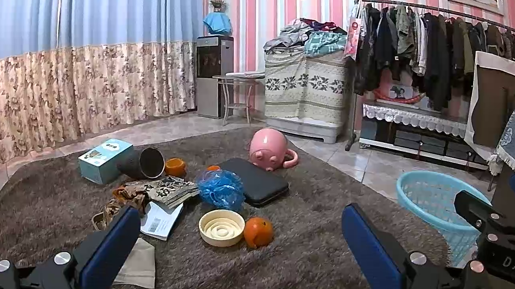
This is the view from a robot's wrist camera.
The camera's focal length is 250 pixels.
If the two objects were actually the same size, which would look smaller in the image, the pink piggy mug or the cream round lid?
The pink piggy mug

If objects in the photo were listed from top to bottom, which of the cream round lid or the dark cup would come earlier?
The dark cup

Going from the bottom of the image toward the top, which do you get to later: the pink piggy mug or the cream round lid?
The pink piggy mug

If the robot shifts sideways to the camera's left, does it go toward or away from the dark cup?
Toward

